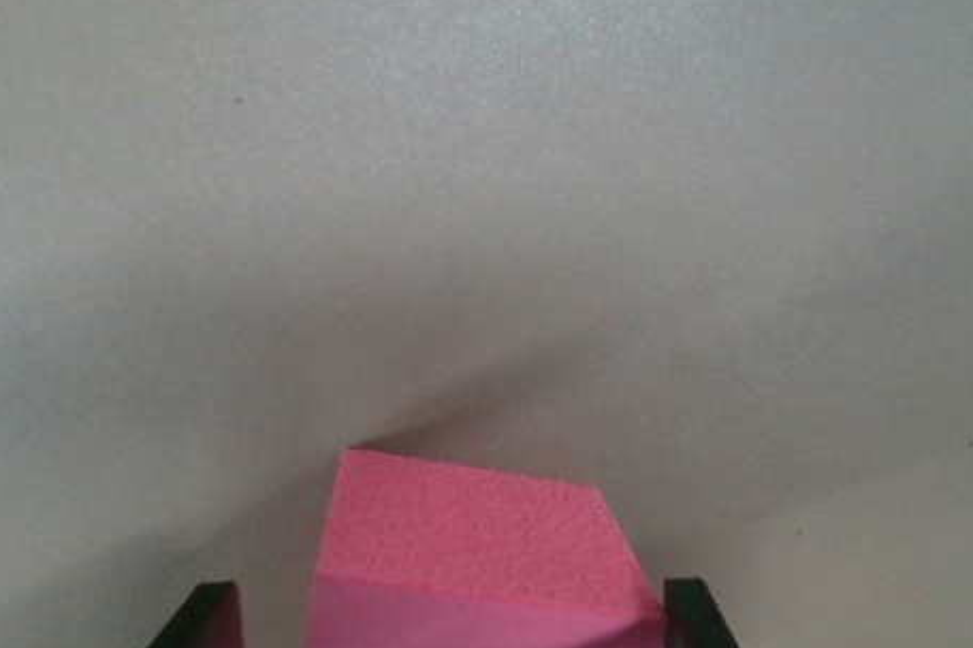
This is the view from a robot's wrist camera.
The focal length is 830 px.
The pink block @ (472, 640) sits 0.028 m from the gripper's fingertips.
